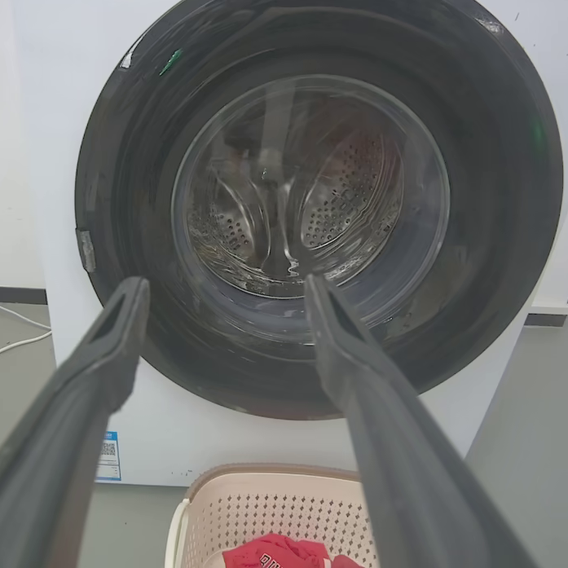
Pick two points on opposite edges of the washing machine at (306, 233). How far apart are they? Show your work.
True size ≈ 55.3 cm
Endpoints: (39, 233), (555, 233)
Apparent size = 555 − 39 = 516 px
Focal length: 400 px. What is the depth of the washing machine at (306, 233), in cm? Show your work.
Depth = focal length × true size / apparent size = 400 × 55.3 / 516 = 42.9 cm
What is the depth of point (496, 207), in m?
0.401
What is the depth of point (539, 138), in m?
0.361
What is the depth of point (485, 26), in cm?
32.6
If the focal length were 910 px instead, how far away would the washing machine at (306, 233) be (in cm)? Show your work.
Depth = focal length × true size / apparent size = 910 × 55.3 / 516 = 97.5 cm
